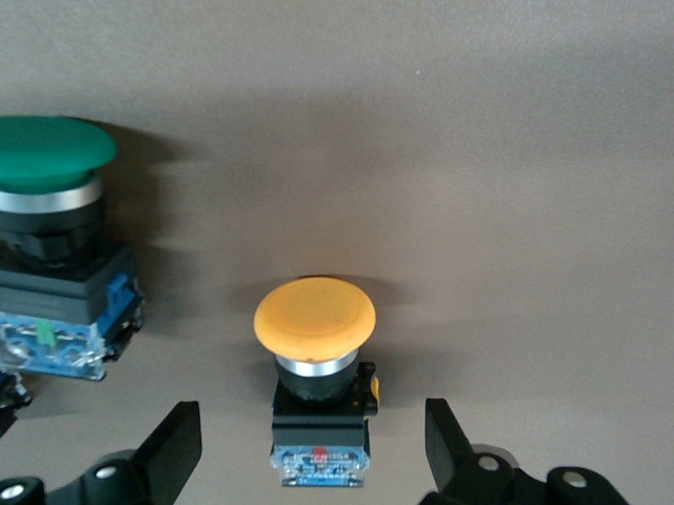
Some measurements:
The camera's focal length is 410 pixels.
Operator: Depth of the point at x=261, y=60 from the viewer?
Robot: 11.6 centimeters.
Operator: Measure how far the point at x=310, y=274 and the point at x=261, y=60 are from each other.
Robot: 7.0 centimeters.
Operator: Where along the depth axis is the point at x=57, y=300, counting from the camera?
Robot: 12.0 centimeters.
